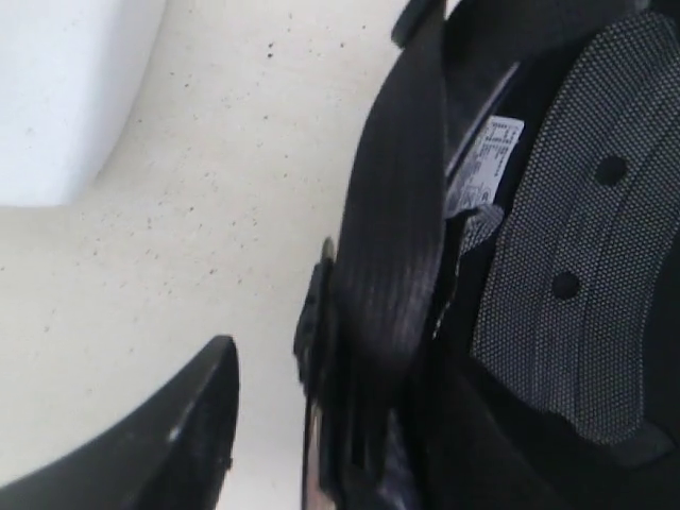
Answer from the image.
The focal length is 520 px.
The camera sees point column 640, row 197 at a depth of 8 inches.
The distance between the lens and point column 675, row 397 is 9 inches.
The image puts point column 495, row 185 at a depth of 8 inches.
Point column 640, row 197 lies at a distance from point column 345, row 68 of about 5 inches.
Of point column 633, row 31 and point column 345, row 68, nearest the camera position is point column 633, row 31.
